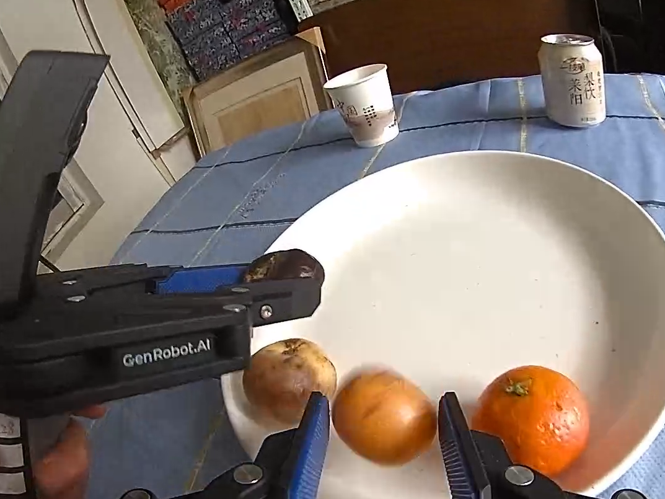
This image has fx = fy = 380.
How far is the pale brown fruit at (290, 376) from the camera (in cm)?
18.1
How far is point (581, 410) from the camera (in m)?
0.122
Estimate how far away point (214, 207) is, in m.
0.443
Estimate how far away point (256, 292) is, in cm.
14.5
